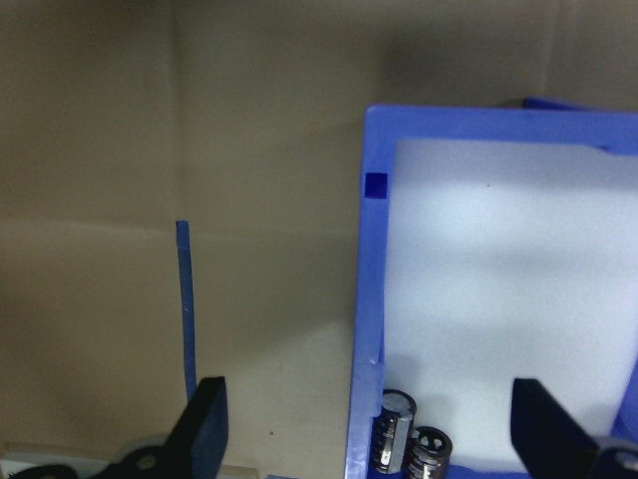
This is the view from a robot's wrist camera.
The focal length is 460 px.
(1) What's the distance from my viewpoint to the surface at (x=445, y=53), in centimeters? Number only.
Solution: 28.6
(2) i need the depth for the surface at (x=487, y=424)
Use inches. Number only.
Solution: 14.5
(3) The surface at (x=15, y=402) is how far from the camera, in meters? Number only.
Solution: 0.425
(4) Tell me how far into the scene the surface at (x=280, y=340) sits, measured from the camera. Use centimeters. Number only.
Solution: 36.8
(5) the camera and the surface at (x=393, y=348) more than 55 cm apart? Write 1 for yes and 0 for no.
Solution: 0
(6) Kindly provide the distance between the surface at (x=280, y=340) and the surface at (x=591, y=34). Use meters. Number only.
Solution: 0.294
